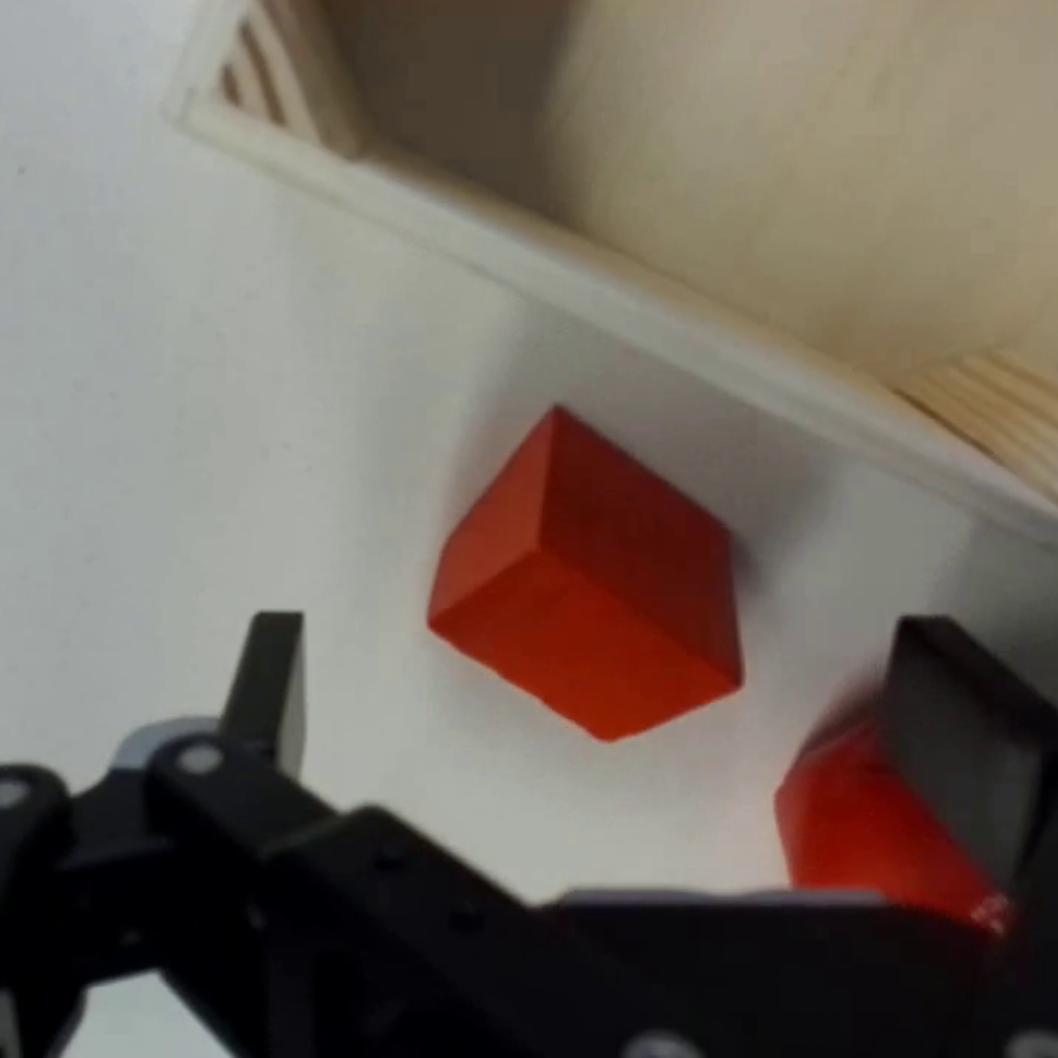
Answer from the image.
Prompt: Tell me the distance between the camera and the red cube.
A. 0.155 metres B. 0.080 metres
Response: A

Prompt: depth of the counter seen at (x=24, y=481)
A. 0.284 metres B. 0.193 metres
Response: B

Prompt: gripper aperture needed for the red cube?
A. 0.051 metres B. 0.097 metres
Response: A

